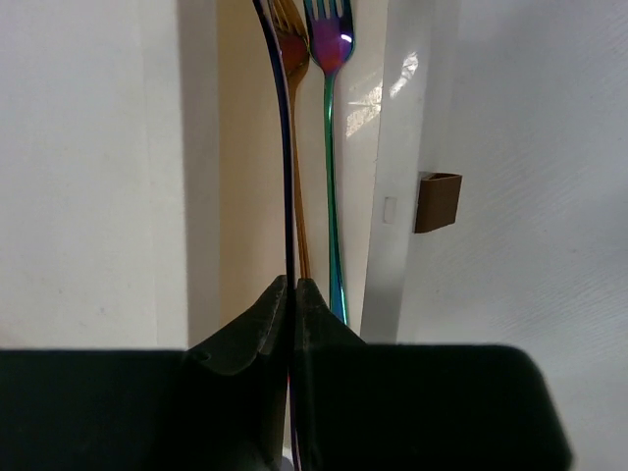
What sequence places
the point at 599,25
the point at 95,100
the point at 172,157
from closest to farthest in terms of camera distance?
1. the point at 172,157
2. the point at 95,100
3. the point at 599,25

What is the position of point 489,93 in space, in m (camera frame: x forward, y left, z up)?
(0.300, -0.142, 0.117)

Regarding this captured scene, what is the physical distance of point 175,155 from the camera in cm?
13.3

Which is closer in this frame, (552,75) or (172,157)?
(172,157)

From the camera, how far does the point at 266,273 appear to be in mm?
199

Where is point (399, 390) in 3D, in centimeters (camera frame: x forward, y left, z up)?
(3.2, -0.7, -1.2)

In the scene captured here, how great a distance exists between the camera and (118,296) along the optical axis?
0.18 meters

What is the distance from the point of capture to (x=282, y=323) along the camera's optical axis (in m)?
0.10

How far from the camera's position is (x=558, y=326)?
0.32 m

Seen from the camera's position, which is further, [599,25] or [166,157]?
[599,25]

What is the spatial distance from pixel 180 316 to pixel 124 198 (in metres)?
0.06

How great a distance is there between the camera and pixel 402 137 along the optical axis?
0.395 feet

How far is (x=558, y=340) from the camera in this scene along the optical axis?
0.32 m

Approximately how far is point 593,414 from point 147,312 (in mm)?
364

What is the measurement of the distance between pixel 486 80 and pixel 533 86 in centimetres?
3.4

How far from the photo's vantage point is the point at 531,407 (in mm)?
31

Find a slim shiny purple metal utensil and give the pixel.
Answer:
(287, 146)

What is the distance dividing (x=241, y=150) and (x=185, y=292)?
0.06 m
